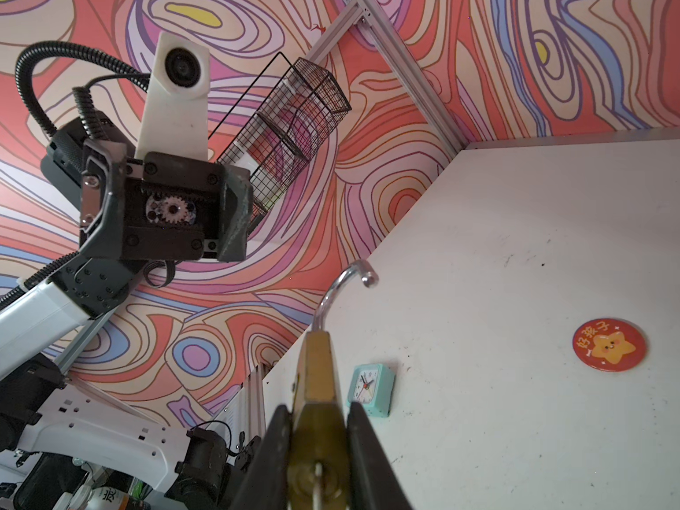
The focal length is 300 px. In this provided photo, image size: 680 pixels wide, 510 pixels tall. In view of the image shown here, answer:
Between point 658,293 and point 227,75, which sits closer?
point 658,293

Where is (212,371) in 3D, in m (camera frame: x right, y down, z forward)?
(-0.334, 0.284, 0.747)

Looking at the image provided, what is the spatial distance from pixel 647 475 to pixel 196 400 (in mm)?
820

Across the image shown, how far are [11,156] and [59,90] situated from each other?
0.499 feet

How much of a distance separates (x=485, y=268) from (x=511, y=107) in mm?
321

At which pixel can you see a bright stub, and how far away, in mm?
(317,479), 65 mm

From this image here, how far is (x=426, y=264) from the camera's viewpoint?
55.5 centimetres

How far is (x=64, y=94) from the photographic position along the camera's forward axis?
513mm

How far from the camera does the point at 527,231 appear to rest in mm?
447

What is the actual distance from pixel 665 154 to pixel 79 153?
0.612 m

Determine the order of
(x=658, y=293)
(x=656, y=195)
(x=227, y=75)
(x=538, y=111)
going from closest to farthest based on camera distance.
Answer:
(x=658, y=293) → (x=656, y=195) → (x=538, y=111) → (x=227, y=75)

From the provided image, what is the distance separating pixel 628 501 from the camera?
0.237 meters

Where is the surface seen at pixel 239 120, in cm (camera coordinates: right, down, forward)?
(-21.6, -26.7, 60.8)

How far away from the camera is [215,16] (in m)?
0.556

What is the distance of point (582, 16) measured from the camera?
0.399 m

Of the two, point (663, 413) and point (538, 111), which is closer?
point (663, 413)

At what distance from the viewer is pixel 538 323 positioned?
35.7cm

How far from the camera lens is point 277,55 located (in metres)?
0.600
